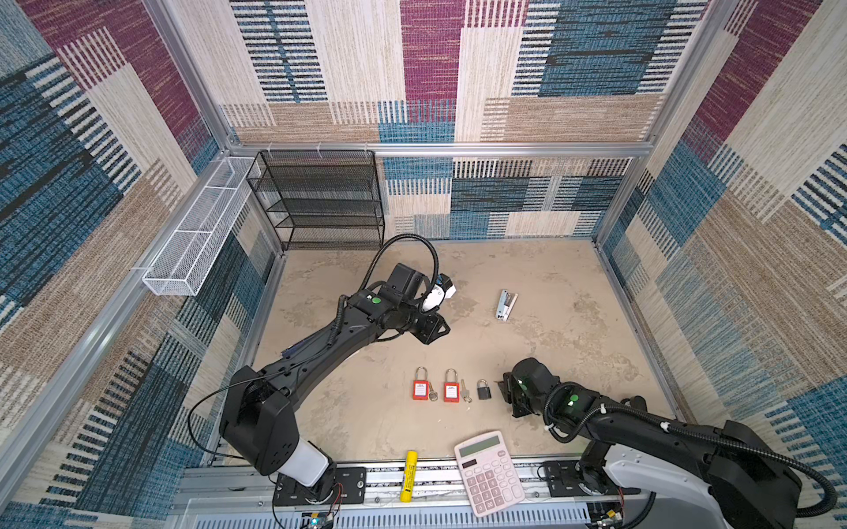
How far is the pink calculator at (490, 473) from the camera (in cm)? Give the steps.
Opposite edges: (467, 481), (514, 465)
Actual size ≈ 11.2 cm
Size in the image = √((514 - 467)² + (481 - 465)²) = 50 px
Focal length ≈ 330 px
Distance = focal length · actual size / size in the image = 330 · 11.2 / 50 = 73.9 cm
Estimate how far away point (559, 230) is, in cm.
126.1
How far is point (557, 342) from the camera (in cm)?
97.8
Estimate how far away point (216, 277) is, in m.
0.902
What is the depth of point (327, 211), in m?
1.173
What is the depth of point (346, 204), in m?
1.144
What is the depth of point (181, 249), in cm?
74.2
